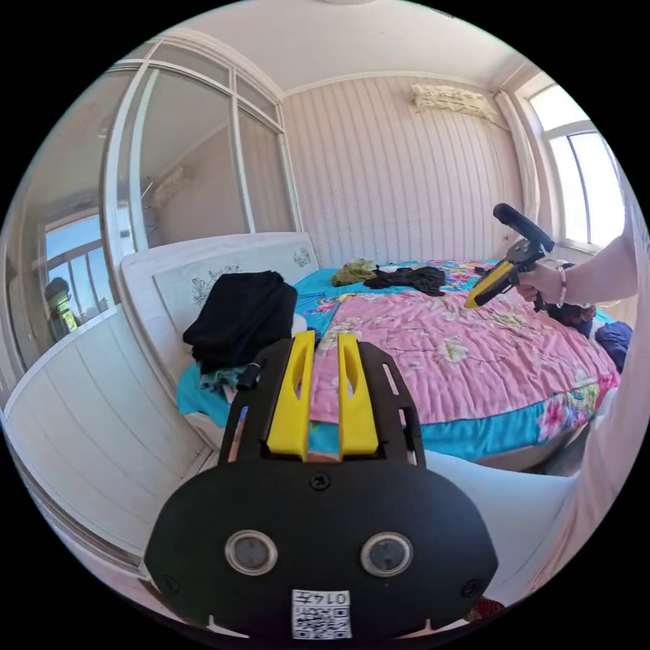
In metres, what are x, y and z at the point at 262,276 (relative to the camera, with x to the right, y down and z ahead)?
(-0.203, -0.174, 0.569)

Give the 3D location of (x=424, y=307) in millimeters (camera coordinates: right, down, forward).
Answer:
(468, -117, 834)

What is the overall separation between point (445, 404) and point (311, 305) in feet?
3.06

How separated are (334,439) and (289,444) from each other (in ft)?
1.32

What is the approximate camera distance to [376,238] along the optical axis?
2016 millimetres

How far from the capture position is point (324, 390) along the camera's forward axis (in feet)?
1.56

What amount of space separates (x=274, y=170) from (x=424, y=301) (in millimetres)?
2288

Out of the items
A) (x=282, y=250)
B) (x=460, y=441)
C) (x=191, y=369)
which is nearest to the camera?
(x=460, y=441)

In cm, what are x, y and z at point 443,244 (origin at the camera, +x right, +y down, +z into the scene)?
(136.2, -101.5, 183.0)

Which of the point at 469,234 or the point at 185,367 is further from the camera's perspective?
the point at 469,234

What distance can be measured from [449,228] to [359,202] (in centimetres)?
108.2

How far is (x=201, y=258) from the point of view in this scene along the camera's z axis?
29.99 inches

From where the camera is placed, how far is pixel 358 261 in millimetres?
1638

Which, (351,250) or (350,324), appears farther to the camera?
(351,250)

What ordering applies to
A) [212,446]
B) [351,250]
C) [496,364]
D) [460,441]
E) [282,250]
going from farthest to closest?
1. [351,250]
2. [282,250]
3. [212,446]
4. [496,364]
5. [460,441]

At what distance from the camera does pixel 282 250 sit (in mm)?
1524

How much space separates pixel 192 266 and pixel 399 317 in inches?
37.59

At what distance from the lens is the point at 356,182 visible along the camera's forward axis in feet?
5.73

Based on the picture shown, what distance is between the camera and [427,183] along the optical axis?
154.7cm

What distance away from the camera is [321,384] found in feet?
1.63

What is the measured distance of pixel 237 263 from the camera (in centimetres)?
101.0

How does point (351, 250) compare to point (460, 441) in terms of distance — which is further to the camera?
point (351, 250)

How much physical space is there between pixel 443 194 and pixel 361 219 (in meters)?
1.02
